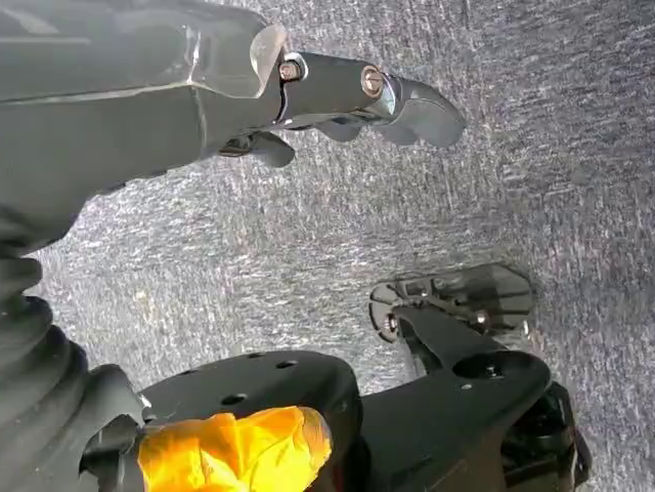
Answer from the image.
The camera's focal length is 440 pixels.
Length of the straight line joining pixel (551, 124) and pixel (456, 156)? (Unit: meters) about 0.100m
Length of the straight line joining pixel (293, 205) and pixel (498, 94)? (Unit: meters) about 0.287m
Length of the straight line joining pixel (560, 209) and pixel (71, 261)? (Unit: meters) about 0.813m
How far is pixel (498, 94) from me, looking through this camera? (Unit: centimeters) about 45.8cm
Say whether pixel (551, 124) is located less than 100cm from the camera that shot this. yes
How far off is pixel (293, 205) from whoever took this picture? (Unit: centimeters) about 59.5cm
